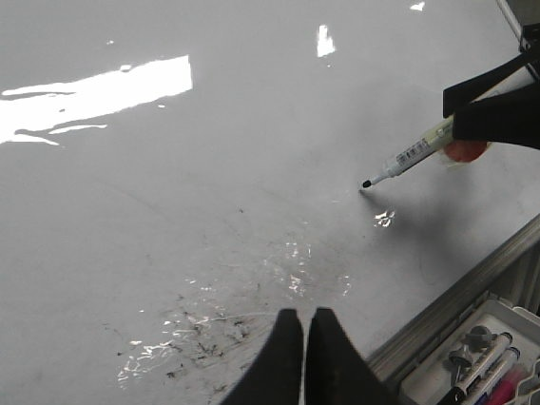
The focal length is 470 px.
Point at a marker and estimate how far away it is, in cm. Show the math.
Location: (438, 137)
Endpoints: (363, 186), (452, 127)
Apparent size = √((452 - 363)² + (186 - 127)²) = 107 px
Real size ≈ 7.6 cm
Distance from the camera = focal length × real size / apparent size = 470 × 7.6 / 107 = 33.4 cm
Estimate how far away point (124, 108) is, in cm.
26.9
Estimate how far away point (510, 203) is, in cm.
44.9
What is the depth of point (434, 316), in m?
0.350
